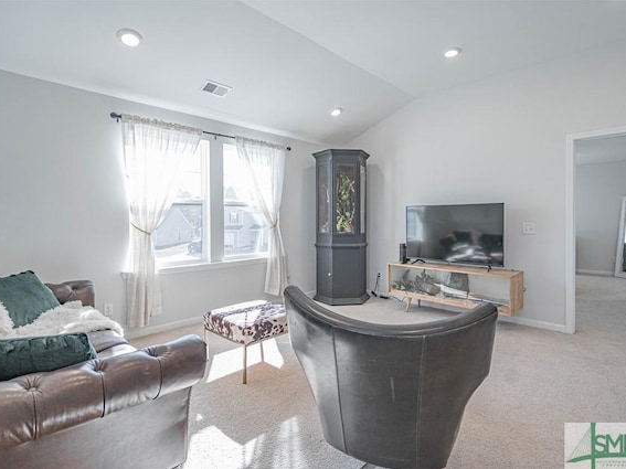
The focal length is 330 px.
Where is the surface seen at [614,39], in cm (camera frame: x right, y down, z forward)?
(280, -181, 300)

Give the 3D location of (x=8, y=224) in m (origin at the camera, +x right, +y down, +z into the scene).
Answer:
(-2.40, -0.08, 2.73)

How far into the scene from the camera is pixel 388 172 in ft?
15.8

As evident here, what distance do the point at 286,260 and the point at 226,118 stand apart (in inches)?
77.8

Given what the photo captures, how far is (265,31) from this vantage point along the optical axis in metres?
2.83

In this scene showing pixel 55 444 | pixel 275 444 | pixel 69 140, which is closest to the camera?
pixel 55 444

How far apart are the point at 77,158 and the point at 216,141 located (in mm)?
1400

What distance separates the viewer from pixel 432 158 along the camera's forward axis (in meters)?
4.34

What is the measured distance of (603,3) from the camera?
2543 millimetres

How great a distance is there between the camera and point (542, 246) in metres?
3.51

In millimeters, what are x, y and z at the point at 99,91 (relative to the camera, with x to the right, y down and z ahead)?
(-1934, -1305, 3115)

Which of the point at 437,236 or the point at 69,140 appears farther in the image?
the point at 437,236

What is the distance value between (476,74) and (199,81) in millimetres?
3024

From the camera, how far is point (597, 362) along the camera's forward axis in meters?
2.61

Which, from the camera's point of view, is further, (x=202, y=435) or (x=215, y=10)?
(x=215, y=10)

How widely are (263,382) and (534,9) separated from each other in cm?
360

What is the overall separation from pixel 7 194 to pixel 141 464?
2.51m

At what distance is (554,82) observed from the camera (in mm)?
3369

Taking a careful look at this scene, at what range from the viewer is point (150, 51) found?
2786 millimetres

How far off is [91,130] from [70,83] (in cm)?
40

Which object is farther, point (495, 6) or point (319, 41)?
point (319, 41)

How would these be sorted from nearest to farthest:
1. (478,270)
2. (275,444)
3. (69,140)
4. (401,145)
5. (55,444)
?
1. (55,444)
2. (275,444)
3. (69,140)
4. (478,270)
5. (401,145)

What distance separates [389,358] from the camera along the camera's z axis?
43.0 inches
